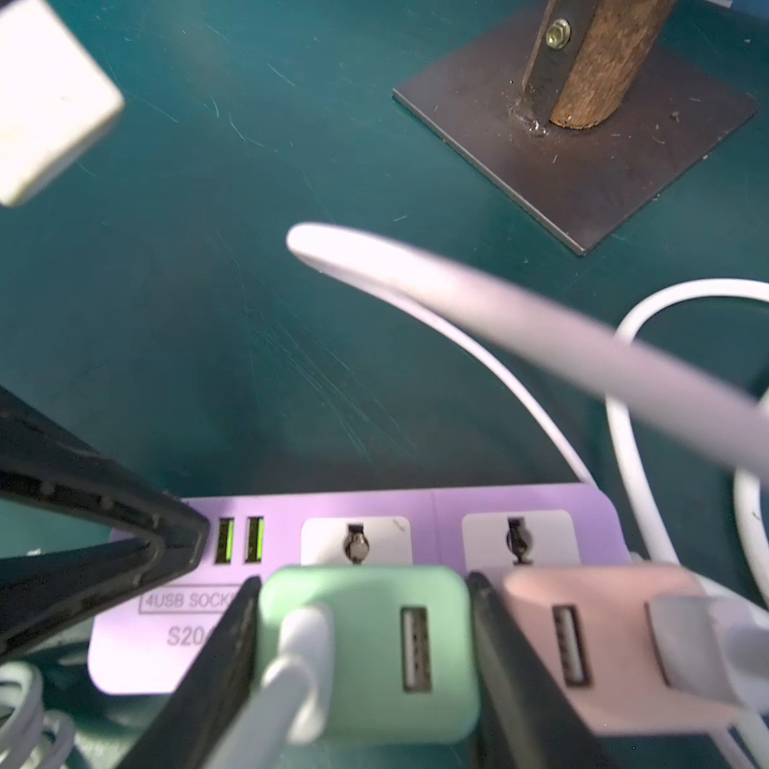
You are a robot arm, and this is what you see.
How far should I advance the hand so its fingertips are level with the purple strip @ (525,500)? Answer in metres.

0.045 meters

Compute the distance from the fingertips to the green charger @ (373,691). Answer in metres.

0.016 meters

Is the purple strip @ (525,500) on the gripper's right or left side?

Right

